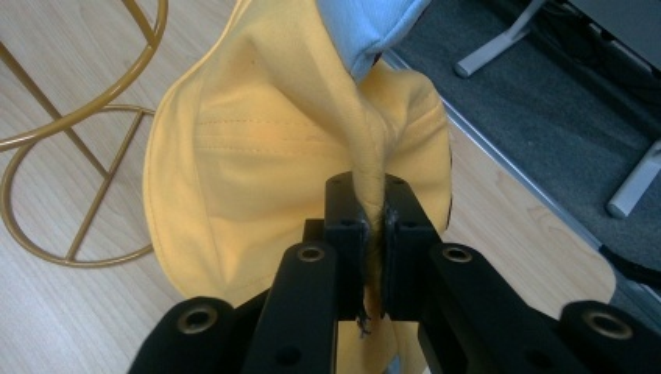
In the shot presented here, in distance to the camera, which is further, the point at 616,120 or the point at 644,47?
the point at 616,120

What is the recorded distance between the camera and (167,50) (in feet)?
1.26

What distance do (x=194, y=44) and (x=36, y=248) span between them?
0.854 ft

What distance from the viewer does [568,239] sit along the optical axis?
1.242ft

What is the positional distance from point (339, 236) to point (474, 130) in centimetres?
127.8

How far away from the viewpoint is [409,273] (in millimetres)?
79

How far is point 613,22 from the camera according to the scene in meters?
1.16

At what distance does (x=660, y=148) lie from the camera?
1328mm

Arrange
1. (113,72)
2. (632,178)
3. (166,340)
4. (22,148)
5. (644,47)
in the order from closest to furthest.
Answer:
(166,340), (22,148), (113,72), (644,47), (632,178)

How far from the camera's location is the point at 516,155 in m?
1.23

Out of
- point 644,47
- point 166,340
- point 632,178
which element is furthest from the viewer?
point 632,178

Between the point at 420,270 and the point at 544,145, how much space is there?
1.45m

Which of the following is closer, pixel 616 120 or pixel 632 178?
pixel 632 178

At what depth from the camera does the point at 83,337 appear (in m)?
0.26

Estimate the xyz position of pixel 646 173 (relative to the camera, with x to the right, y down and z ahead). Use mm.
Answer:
(1208, -49, 1286)

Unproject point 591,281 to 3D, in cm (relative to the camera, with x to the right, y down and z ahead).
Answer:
(28.1, 10.2, 36.2)

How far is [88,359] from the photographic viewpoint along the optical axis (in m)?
0.25

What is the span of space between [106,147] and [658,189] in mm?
1786

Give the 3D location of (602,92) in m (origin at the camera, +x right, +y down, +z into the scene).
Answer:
(1.196, -0.413, 1.475)

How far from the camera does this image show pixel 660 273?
44.72 inches

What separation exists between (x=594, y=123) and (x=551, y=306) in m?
1.41

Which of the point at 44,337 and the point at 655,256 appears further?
the point at 655,256

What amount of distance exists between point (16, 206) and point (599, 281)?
568 millimetres
